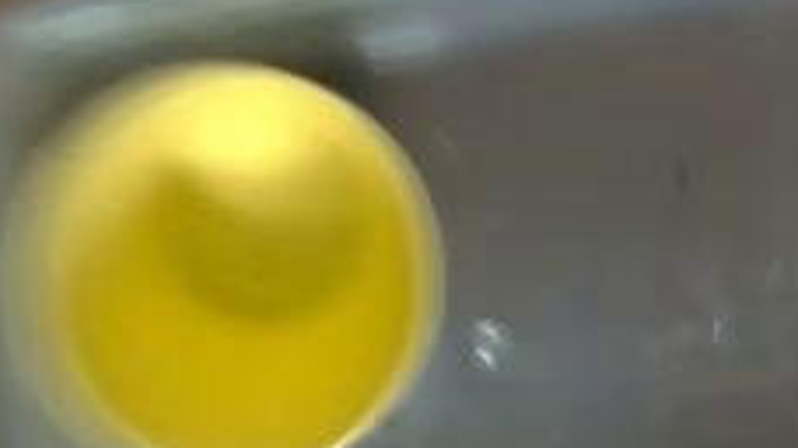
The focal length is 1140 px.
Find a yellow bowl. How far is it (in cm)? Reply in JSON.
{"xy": [218, 239], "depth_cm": 23.5}
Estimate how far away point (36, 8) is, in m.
0.29
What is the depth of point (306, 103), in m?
0.21
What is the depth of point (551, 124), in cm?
29.2
